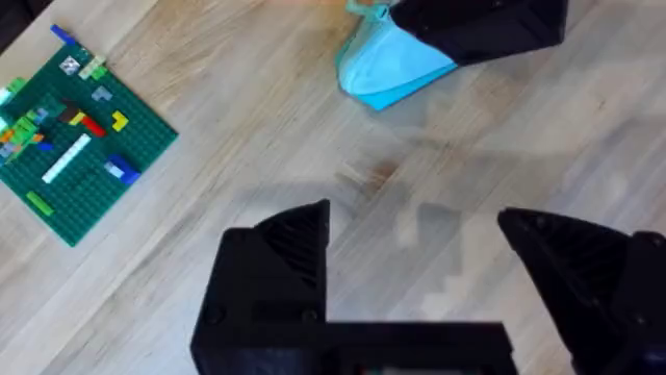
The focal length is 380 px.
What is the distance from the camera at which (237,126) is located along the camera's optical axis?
40.6cm

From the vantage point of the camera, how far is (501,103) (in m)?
0.407

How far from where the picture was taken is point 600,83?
409mm

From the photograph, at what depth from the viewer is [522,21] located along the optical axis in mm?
159

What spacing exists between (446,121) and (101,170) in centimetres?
36.9

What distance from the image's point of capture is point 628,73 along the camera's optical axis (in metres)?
0.411

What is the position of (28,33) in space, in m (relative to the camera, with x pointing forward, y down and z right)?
(0.420, -0.174, -0.334)

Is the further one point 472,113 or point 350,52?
point 472,113

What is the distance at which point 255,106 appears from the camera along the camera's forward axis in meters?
0.408

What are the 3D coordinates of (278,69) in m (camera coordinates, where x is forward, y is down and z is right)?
(0.412, -0.133, -0.056)

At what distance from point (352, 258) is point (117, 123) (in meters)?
0.287

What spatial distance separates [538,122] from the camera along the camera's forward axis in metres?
0.405

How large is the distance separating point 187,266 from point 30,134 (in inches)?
7.69

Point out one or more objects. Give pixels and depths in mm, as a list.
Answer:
- baseplate (74, 156): 400 mm
- bag (390, 68): 359 mm

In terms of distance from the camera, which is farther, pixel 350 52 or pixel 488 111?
pixel 488 111

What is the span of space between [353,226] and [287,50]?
0.668 feet

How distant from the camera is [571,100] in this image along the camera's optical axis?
407 mm

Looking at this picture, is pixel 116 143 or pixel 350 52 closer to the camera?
pixel 350 52
